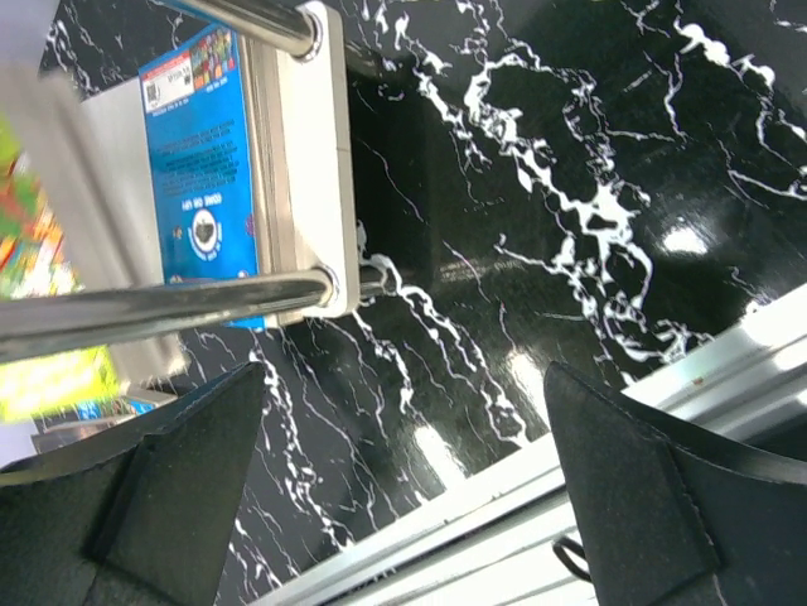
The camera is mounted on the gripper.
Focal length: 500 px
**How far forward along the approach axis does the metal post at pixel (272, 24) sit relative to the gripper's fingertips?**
About 22.6 cm.

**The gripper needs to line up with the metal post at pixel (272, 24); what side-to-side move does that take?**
7.5 cm left.

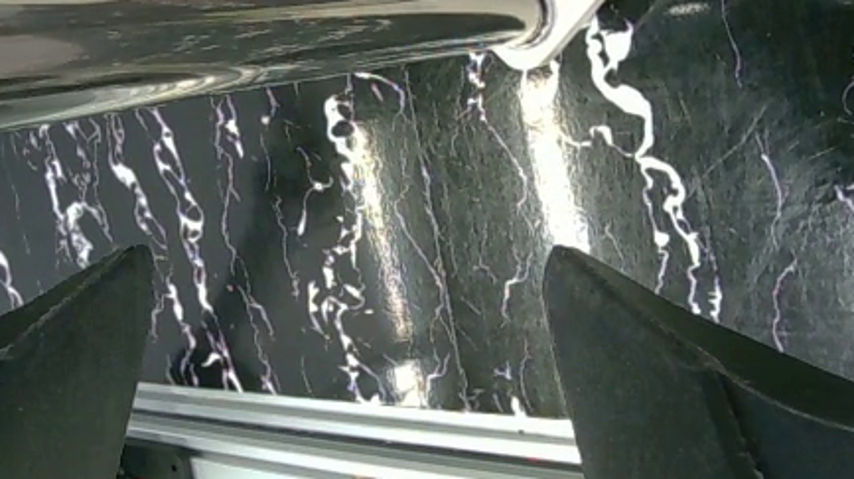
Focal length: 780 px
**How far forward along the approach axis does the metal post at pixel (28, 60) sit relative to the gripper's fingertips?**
About 2.3 cm.

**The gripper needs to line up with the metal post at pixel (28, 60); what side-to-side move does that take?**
5.7 cm left.

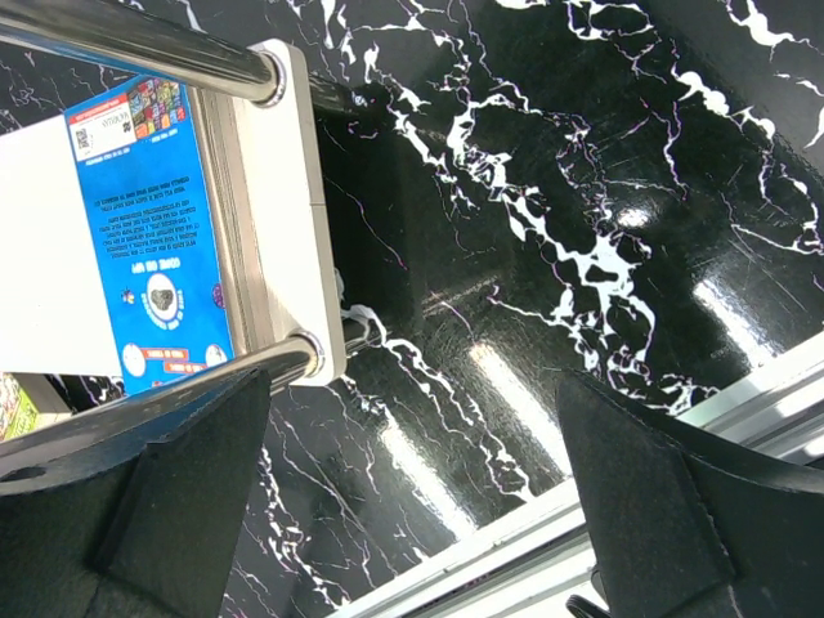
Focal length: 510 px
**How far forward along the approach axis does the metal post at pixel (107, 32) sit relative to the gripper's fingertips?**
About 12.6 cm.

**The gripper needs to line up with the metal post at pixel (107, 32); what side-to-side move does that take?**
11.7 cm left.

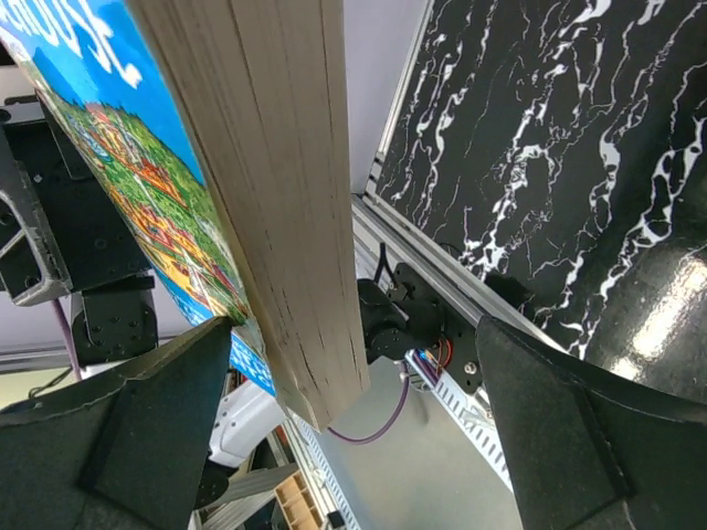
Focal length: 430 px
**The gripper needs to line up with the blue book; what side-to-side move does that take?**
5.1 cm left.

